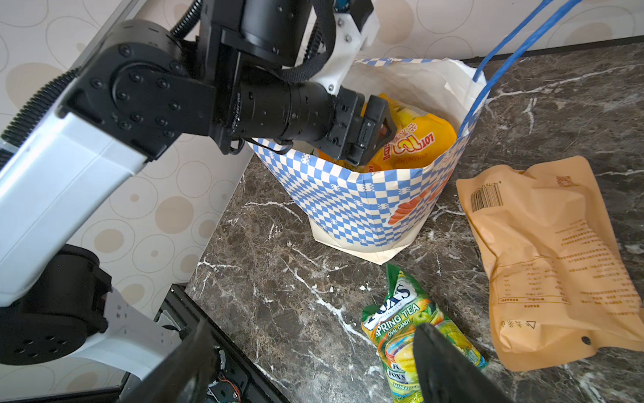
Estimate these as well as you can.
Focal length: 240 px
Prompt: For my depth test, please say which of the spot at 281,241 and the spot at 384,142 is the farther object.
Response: the spot at 281,241

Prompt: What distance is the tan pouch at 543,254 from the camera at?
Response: 11.9 in

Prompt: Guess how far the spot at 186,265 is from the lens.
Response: 29.7 in

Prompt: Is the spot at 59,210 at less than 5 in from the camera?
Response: no

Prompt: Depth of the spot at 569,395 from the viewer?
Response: 11.2 in

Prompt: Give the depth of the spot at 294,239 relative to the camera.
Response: 22.3 in

